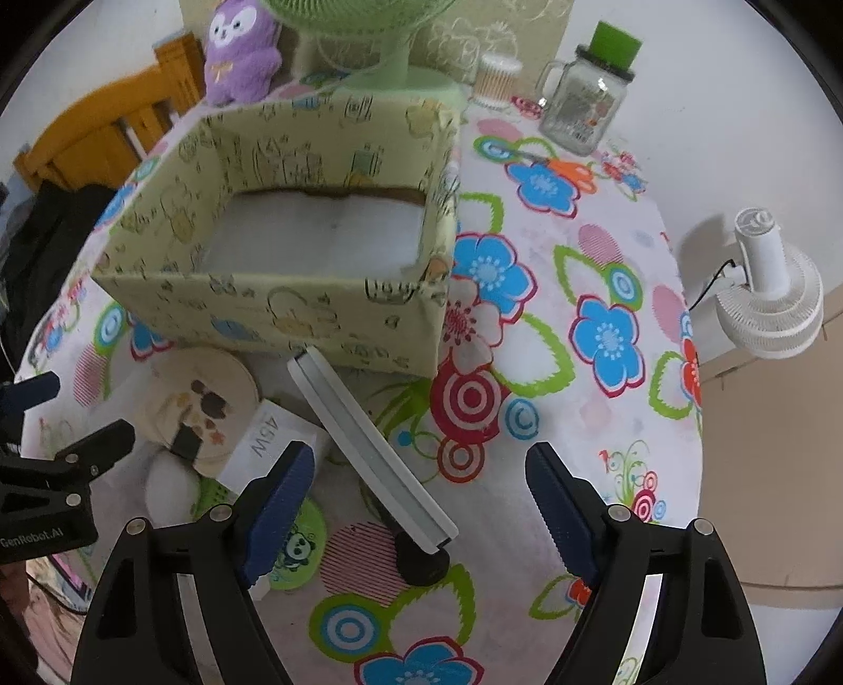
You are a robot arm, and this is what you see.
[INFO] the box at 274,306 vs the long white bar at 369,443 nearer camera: the box
